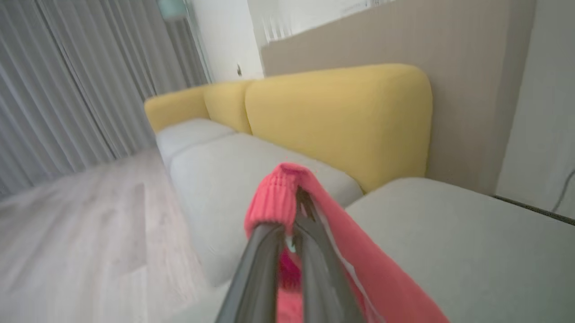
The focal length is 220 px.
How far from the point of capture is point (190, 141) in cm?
159.6

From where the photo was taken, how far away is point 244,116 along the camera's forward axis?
1660 millimetres

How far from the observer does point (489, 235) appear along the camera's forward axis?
17.30 inches

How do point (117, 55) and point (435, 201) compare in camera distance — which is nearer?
point (435, 201)

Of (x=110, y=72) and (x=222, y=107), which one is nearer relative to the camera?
(x=222, y=107)

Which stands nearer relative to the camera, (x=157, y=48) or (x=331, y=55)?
(x=331, y=55)

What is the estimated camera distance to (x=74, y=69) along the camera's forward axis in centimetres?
251.5

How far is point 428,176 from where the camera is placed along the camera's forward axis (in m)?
0.96

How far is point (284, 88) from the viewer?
1.12 m

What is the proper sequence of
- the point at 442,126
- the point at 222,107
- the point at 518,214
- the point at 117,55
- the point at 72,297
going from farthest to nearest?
the point at 117,55 → the point at 222,107 → the point at 72,297 → the point at 442,126 → the point at 518,214

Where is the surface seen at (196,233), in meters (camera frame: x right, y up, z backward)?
(-0.303, -0.206, -0.722)

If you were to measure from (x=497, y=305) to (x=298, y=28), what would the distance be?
1.88 metres

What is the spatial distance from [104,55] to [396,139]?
11.651ft

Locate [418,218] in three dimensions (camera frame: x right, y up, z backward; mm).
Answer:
(311, -113, -516)

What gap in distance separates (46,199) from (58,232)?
101.1cm

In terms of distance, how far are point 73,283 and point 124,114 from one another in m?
2.60

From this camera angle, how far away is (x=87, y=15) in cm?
243.8

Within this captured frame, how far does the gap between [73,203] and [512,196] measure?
9.876 ft

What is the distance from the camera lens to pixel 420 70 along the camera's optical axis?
30.59 inches

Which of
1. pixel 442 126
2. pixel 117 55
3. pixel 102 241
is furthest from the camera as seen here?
pixel 117 55

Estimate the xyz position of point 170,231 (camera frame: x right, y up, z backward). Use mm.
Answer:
(-692, -355, -1273)

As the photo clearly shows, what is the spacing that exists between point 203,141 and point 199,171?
0.57 metres

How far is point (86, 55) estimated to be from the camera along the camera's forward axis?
2.54 meters
